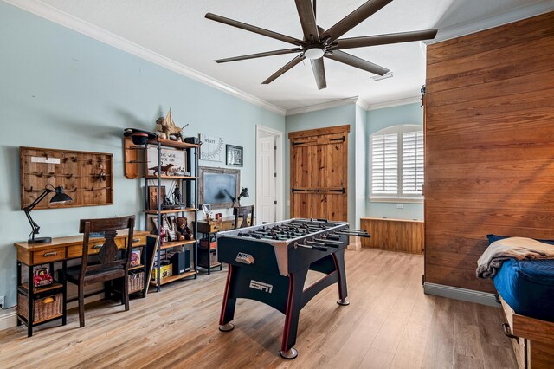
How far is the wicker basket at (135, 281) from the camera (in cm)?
308.2
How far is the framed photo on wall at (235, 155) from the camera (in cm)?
500.8
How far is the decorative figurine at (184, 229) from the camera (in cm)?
380.3
